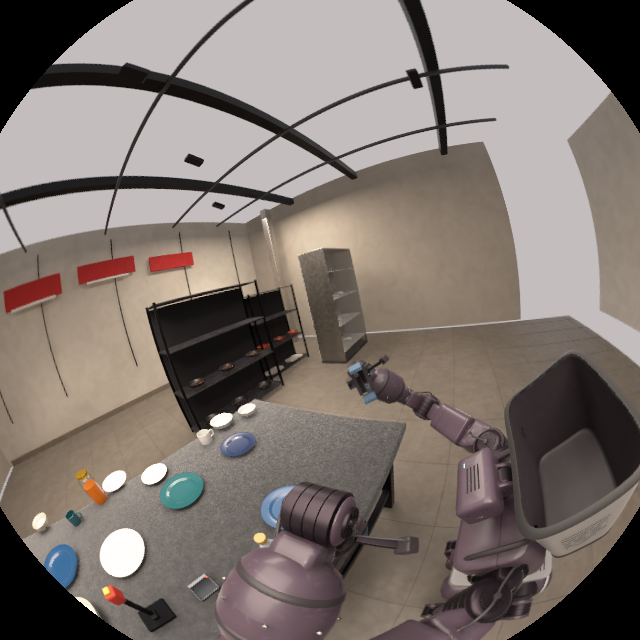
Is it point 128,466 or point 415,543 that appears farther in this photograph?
point 128,466

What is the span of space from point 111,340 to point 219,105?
4922 millimetres

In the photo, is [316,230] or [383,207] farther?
[316,230]

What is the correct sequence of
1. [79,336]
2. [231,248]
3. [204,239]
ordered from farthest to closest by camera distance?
1. [231,248]
2. [204,239]
3. [79,336]

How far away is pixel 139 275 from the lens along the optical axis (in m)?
4.08

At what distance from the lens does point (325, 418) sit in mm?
1320

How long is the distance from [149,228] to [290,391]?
531.0 cm

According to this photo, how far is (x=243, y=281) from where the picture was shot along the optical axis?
22.760 ft

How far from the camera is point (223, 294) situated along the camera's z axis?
3337 millimetres

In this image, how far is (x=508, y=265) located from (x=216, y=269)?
7.65 metres

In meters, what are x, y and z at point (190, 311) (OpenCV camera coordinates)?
(-1.852, -0.122, 2.826)

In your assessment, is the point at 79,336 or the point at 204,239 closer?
the point at 79,336

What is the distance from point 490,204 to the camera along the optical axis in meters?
3.40

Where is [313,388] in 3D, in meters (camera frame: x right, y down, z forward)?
(-0.102, 1.080, 3.408)

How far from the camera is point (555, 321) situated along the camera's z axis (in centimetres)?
286.4

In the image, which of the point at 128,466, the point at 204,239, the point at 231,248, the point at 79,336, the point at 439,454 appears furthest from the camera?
the point at 231,248

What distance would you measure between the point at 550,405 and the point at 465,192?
5231 millimetres

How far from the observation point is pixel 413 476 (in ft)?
4.54

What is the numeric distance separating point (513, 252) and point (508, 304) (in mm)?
1176

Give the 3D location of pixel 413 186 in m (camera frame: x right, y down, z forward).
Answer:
(2.151, -3.071, 4.191)

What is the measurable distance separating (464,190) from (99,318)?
851.2 cm

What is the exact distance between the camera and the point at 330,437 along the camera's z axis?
3.691ft

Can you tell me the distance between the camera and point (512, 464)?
0.704 feet
